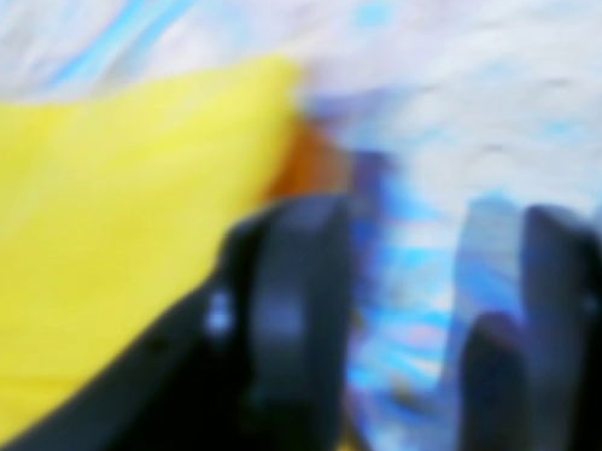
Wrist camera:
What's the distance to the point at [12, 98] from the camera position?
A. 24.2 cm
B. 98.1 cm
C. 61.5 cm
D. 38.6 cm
A
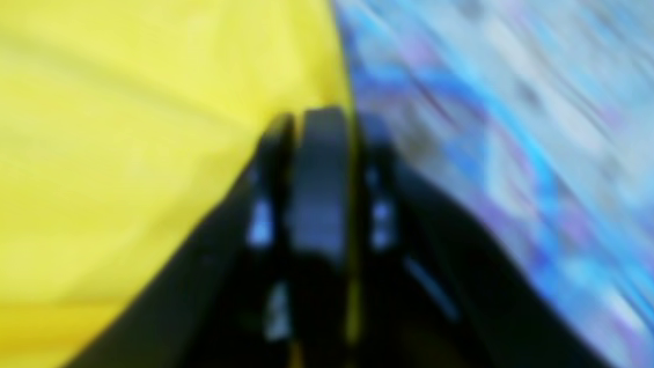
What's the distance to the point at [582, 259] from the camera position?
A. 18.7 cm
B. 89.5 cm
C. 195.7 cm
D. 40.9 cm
A
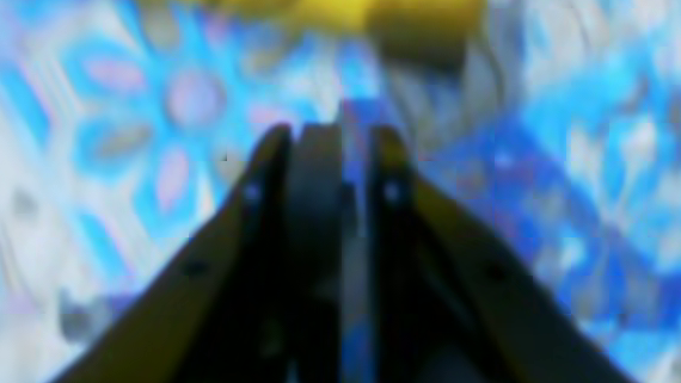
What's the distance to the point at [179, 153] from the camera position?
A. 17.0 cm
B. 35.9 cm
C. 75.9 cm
A
